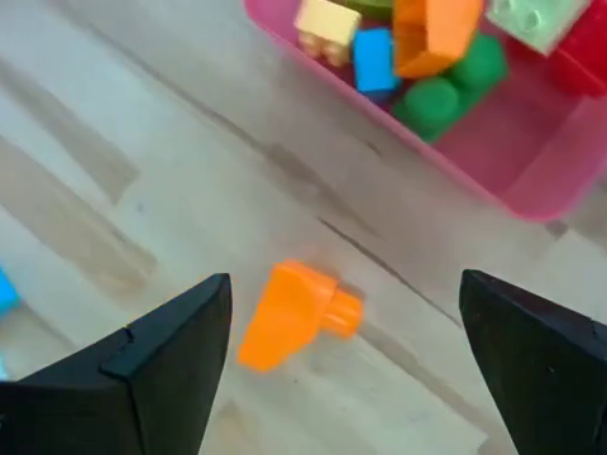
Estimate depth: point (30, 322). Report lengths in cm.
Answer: 29.9 centimetres
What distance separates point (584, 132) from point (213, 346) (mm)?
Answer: 226 millimetres
